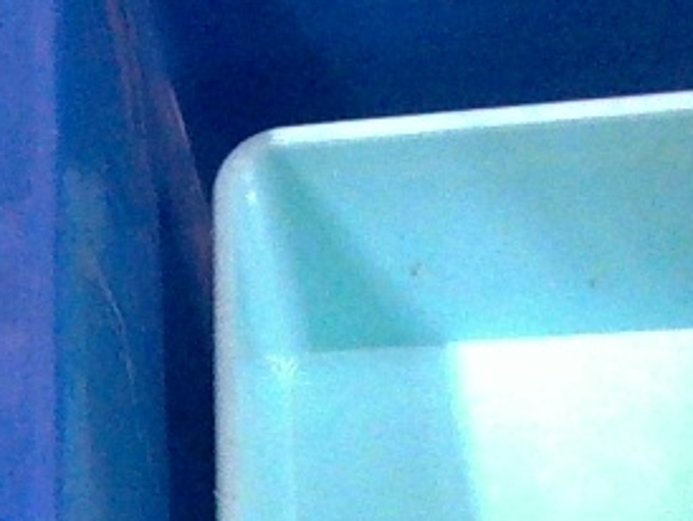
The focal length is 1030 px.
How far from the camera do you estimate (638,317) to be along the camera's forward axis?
0.883 feet

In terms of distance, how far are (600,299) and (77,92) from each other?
0.15 metres

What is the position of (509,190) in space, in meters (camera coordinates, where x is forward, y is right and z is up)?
(0.228, 0.034, 0.014)

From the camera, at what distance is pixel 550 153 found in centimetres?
22.3

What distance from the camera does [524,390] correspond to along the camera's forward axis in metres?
0.27

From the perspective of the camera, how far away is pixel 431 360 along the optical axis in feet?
0.89

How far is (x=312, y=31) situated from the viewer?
0.22 m

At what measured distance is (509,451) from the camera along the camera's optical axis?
0.858 feet

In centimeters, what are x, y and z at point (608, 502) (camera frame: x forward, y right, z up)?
(25.6, 6.4, -5.9)

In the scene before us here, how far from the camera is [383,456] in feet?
0.85

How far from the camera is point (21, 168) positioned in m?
0.13

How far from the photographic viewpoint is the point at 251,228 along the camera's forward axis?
0.21 meters

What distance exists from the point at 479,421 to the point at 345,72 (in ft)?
0.31

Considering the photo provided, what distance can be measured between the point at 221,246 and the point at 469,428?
0.313ft

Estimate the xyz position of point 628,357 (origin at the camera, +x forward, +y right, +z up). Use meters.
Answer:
(0.273, 0.071, -0.026)

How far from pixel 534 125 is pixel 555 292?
0.05 meters
